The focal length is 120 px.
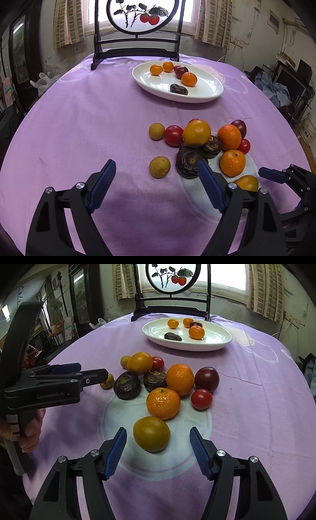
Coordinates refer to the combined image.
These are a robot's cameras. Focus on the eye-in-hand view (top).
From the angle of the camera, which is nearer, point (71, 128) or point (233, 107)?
point (71, 128)

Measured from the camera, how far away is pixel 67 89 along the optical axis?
26.9 cm

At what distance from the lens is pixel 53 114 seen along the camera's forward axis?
0.673ft

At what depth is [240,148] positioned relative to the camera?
17.6 cm

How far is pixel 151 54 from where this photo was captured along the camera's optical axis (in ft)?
1.44

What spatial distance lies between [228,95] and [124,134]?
332mm

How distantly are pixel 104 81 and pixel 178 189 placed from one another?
32.7cm

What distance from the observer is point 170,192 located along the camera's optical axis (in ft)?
0.45

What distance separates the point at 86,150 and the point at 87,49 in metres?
1.19

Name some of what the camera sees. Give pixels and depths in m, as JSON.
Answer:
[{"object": "small tan fruit", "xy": [159, 167], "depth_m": 0.140}, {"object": "white plate", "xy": [197, 99], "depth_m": 0.227}, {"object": "black wooden stand", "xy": [136, 53], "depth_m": 0.435}]

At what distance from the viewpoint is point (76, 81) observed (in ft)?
0.99

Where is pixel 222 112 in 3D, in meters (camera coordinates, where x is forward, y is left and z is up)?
(0.261, -0.161, 0.042)

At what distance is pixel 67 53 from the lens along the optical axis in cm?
80.6

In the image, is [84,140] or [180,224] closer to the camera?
[180,224]

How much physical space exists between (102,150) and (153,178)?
0.09 m

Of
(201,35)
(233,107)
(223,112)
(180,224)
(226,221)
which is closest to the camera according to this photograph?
(226,221)

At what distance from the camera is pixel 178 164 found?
152 millimetres

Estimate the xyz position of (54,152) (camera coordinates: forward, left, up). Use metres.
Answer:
(0.151, 0.175, -0.039)
